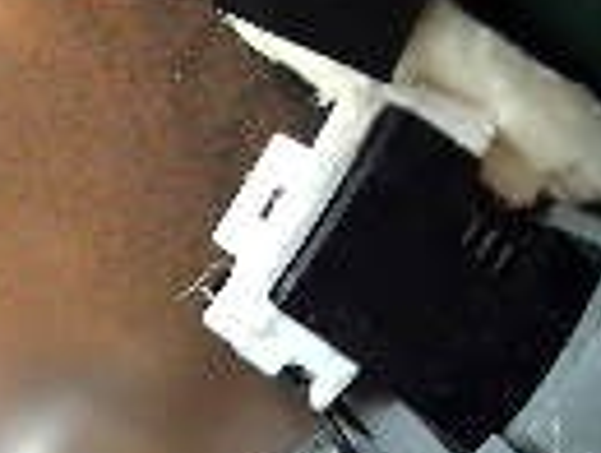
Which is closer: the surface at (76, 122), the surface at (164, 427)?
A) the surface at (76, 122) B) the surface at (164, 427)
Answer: A
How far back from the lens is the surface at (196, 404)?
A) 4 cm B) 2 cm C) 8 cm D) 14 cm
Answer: C
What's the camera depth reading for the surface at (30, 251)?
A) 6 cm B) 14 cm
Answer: A
